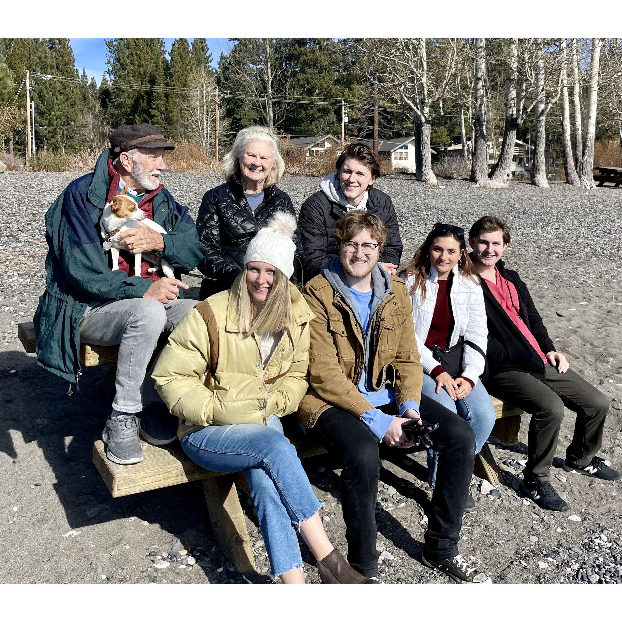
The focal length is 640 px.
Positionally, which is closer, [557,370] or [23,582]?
[23,582]

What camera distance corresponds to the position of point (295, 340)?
131 inches

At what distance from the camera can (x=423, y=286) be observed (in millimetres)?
4074

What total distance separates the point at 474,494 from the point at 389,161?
4003 centimetres

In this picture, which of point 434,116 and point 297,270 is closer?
point 297,270

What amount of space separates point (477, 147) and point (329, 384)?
2646 centimetres

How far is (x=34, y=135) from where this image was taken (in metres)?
47.3

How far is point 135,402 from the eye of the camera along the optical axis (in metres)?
3.36

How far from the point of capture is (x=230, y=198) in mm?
4387

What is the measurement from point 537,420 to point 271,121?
151 ft

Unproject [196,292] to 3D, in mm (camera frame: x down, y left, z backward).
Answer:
(-157, 997, -5531)

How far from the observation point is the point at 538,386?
4059 millimetres

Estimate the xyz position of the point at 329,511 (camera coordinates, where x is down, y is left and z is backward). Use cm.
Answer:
(120, -11, -381)

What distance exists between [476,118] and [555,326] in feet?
73.2

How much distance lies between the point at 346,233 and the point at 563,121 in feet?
99.6

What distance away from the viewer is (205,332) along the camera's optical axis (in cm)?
311

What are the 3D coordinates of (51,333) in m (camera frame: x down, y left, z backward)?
(0.12, 1.43, -3.49)

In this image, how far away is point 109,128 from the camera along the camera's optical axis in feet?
180

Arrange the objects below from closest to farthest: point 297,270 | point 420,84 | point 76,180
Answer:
point 76,180, point 297,270, point 420,84

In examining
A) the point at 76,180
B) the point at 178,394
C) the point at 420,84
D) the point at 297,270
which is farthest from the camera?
the point at 420,84

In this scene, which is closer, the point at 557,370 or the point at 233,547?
the point at 233,547

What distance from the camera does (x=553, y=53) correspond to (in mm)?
24547

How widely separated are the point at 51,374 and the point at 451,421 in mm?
3507
